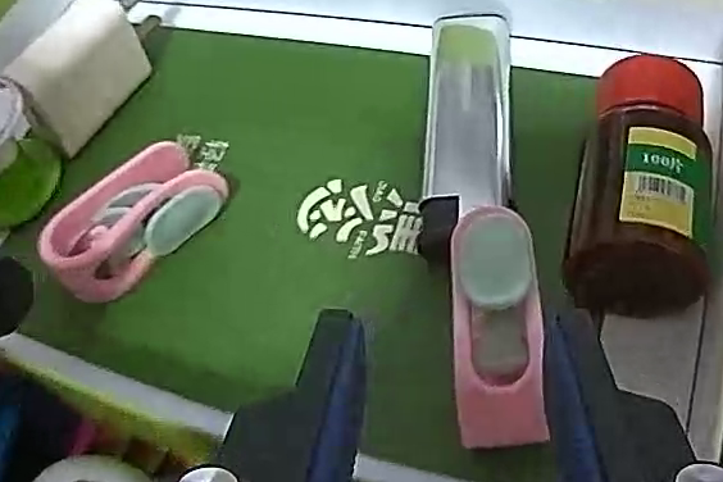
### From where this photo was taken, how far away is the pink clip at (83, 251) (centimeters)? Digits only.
18

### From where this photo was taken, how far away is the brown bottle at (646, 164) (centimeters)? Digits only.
16

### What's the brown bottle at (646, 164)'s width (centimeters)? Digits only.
3

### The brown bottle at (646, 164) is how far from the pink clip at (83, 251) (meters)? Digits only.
0.14

